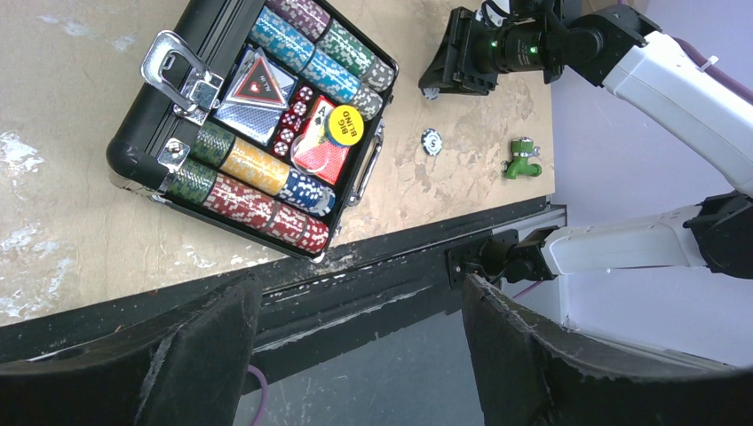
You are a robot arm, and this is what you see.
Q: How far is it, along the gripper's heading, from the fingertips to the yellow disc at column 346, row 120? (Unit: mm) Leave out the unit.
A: 329
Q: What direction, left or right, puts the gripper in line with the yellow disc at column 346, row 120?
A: left
